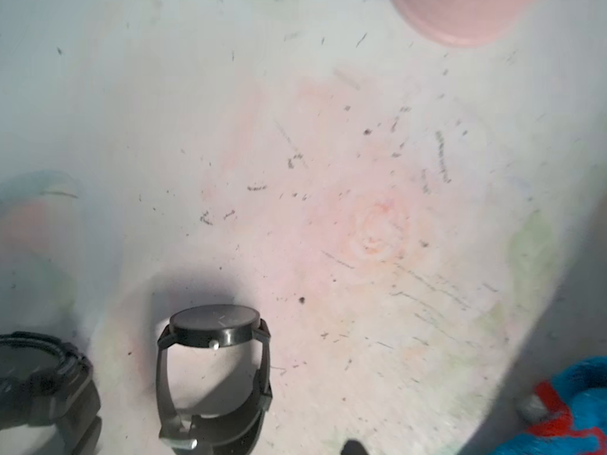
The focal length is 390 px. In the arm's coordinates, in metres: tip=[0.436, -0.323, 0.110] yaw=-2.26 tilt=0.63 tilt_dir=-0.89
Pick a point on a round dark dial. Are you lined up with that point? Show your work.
Round dark dial: pixel (209, 326)
Where the gripper would land if lowered straight down: (249, 368)
Error right in the image ~ -0.018 m
Error up in the image ~ 0.022 m
Image right, in the arm's axes = (cos(yaw), sin(yaw)) = (cos(-2.26), sin(-2.26)) = (-0.636, -0.772)
Image up, in the arm's axes = (-sin(yaw), cos(yaw)) = (0.772, -0.636)
Move = error right * image right + error up * image up = -0.018 * (-0.636, -0.772) + 0.022 * (0.772, -0.636) = (0.028, 0.000) m
Target = tip + move = (0.436, -0.323) + (0.028, 0.000) = (0.464, -0.323) m
Distance to move = sqrt(0.028**2 + 0.000**2) = 0.028 m
Lined up (within 0.02 m)? 0.028 >= 0.02, so no
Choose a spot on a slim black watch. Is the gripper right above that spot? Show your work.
Slim black watch: pixel (211, 378)
Where the gripper would land if lowered straight down: (249, 368)
Error right in the image ~ -0.018 m
Error up in the image ~ -0.003 m
Image right, in the arm's axes = (cos(yaw), sin(yaw)) = (cos(-2.26), sin(-2.26)) = (-0.636, -0.772)
Image up, in the arm's axes = (-sin(yaw), cos(yaw)) = (0.772, -0.636)
Move = error right * image right + error up * image up = -0.018 * (-0.636, -0.772) + (-0.003) * (0.772, -0.636) = (0.009, 0.016) m
Target = tip + move = (0.436, -0.323) + (0.009, 0.016) = (0.445, -0.307) m
Distance to move = sqrt(0.009**2 + 0.016**2) = 0.018 m
Lined up (within 0.02 m)? 0.018 < 0.02, so yes
